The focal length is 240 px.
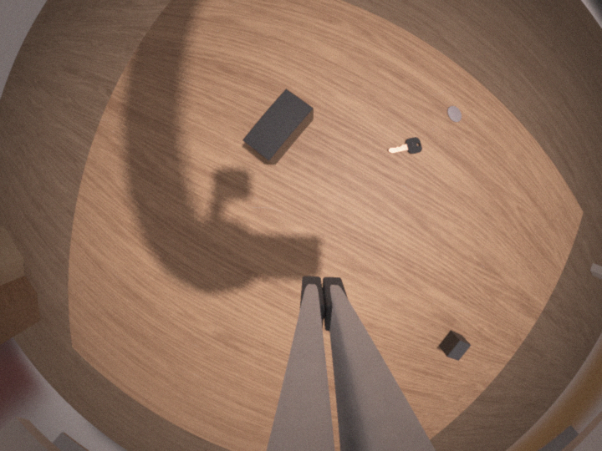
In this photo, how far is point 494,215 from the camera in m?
0.246

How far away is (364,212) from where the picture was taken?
0.833 feet

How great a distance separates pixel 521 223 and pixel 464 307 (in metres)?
0.151

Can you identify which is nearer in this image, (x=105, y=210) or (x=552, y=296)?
(x=105, y=210)

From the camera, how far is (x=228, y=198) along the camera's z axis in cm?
25.8

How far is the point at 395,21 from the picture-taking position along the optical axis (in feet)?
2.897

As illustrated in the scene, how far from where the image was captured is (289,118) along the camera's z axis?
201mm

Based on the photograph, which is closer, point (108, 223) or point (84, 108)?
point (108, 223)

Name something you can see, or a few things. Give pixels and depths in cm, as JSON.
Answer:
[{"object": "cube", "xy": [454, 345], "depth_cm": 25.0}, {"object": "coin", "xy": [454, 114], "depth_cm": 22.7}, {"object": "box", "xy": [280, 126], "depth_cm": 20.3}, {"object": "key", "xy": [409, 146], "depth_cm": 23.6}]

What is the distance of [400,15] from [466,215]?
4.380 ft

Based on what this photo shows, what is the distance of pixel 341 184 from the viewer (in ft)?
0.822

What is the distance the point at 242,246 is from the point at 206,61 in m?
0.234

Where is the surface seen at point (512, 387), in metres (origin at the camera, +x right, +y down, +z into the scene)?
(1.965, 1.514, 1.239)

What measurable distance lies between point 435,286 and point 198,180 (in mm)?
314

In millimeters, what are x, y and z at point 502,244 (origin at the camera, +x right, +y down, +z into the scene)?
(279, 26, 251)

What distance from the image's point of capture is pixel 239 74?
23.4cm

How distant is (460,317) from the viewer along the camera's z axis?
27.0 cm

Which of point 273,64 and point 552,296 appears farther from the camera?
point 552,296
